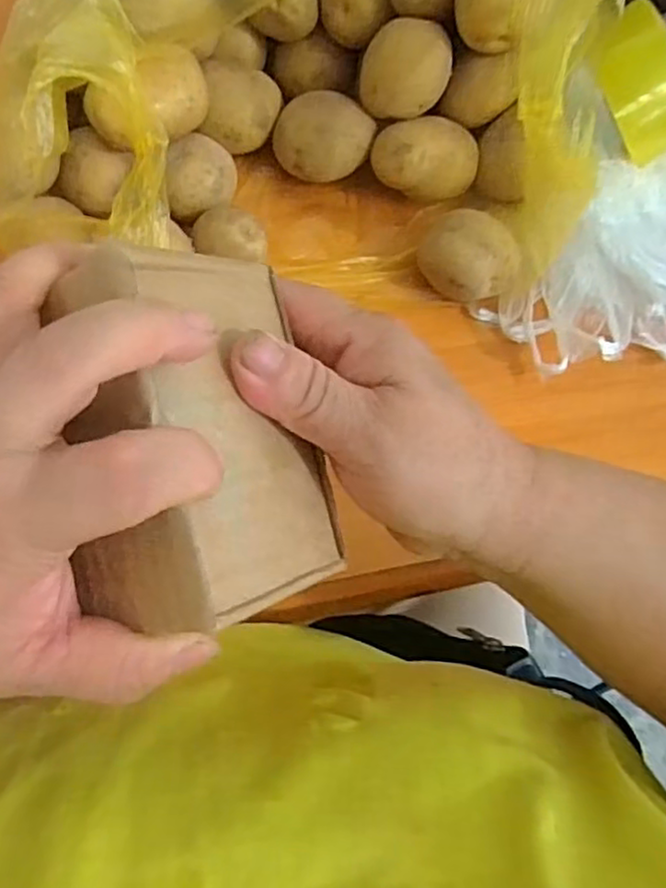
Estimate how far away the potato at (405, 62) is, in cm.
42.9
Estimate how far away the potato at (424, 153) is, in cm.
44.9
